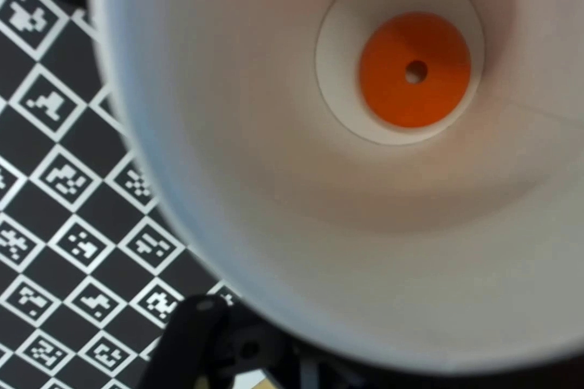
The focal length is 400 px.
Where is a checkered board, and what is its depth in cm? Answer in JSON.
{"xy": [99, 270], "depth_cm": 16.6}
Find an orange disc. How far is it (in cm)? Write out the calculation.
Pixel: (415, 68)
Edge pixels: (359, 70), (470, 70)
Size in the image = 470 - 359 = 111 px
Real size ≈ 3.8 cm
Depth = focal length * real size / size in the image = 400 * 3.8 / 111 = 13.7 cm
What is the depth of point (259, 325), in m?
0.111
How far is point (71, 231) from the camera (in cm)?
15.9
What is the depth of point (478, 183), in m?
0.100
